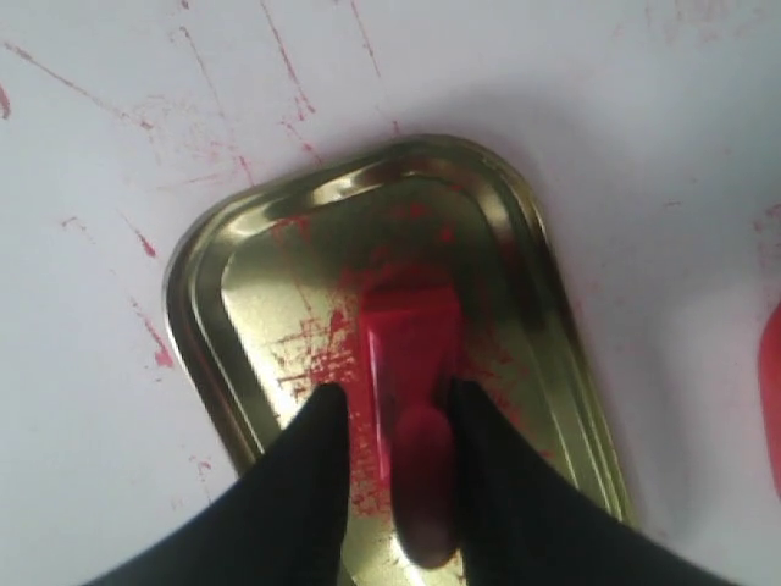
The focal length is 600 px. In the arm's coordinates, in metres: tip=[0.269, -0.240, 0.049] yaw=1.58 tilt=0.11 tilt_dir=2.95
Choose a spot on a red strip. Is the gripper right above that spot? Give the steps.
Red strip: at (773, 379)
Going straight down, the gripper lands at: (396, 425)
Error right in the picture ≈ 0.087 m
Error up in the picture ≈ 0.002 m
Picture right, in the arm's axes = (cos(yaw), sin(yaw)) = (cos(1.58), sin(1.58)) = (-0.009, 1.000)
Picture up, in the arm's axes = (-sin(yaw), cos(yaw)) = (-1.000, -0.009)
Move = error right · picture right + error up · picture up = 0.087 · (-0.009, 1.000) + 0.002 · (-1.000, -0.009) = (-0.003, 0.087) m
New position = tip + move = (0.269, -0.240) + (-0.003, 0.087) = (0.266, -0.153) m
Length of the move = √((-0.003)² + 0.087²) = 0.087 m
Lined up (within 0.02 m)? 0.087 ≥ 0.02, so no
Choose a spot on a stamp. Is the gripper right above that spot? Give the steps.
Stamp: at (409, 336)
Going straight down, the gripper lands at: (396, 425)
Error right in the picture ≈ 0.003 m
Error up in the picture ≈ 0.016 m
Picture right, in the arm's axes = (cos(yaw), sin(yaw)) = (cos(1.58), sin(1.58)) = (-0.009, 1.000)
Picture up, in the arm's axes = (-sin(yaw), cos(yaw)) = (-1.000, -0.009)
Move = error right · picture right + error up · picture up = 0.003 · (-0.009, 1.000) + 0.016 · (-1.000, -0.009) = (-0.016, 0.003) m
New position = tip + move = (0.269, -0.240) + (-0.016, 0.003) = (0.253, -0.237) m
Length of the move = √((-0.016)² + 0.003²) = 0.016 m
Lined up (within 0.02 m)? 0.016 < 0.02, so yes
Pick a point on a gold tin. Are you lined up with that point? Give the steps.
Gold tin: at (195, 305)
Going straight down, the gripper lands at: (396, 425)
Error right in the picture ≈ -0.046 m
Error up in the picture ≈ 0.016 m
Picture right, in the arm's axes = (cos(yaw), sin(yaw)) = (cos(1.58), sin(1.58)) = (-0.009, 1.000)
Picture up, in the arm's axes = (-sin(yaw), cos(yaw)) = (-1.000, -0.009)
Move = error right · picture right + error up · picture up = -0.046 · (-0.009, 1.000) + 0.016 · (-1.000, -0.009) = (-0.016, -0.046) m
New position = tip + move = (0.269, -0.240) + (-0.016, -0.046) = (0.253, -0.286) m
Length of the move = √((-0.016)² + (-0.046)²) = 0.049 m
Lined up (within 0.02 m)? 0.049 ≥ 0.02, so no
